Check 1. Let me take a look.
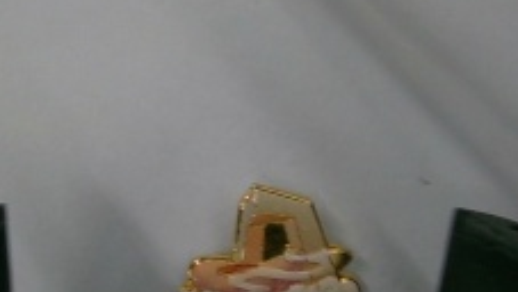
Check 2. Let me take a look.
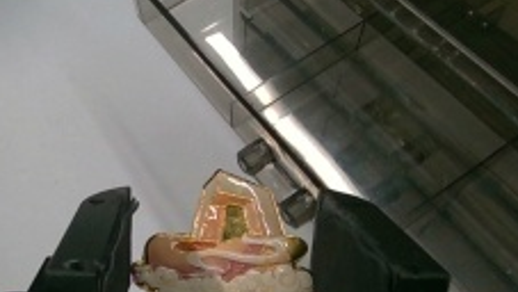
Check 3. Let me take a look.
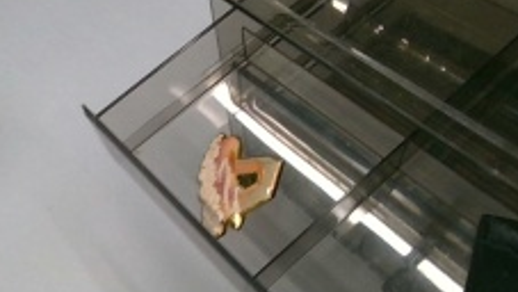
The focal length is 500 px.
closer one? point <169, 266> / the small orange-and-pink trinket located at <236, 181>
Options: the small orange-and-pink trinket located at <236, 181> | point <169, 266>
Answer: the small orange-and-pink trinket located at <236, 181>
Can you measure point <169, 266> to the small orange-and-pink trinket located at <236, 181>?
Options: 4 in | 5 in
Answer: 4 in
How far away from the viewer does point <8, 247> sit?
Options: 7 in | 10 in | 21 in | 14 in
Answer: 10 in
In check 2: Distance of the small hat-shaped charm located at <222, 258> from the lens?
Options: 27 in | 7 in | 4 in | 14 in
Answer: 4 in
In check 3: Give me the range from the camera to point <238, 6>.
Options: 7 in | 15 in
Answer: 7 in
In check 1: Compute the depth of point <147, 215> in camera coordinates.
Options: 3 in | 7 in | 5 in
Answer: 5 in
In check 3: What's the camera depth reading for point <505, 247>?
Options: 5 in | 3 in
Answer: 3 in
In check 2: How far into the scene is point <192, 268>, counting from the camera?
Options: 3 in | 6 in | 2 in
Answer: 3 in
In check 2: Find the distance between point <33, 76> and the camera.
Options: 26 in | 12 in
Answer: 12 in
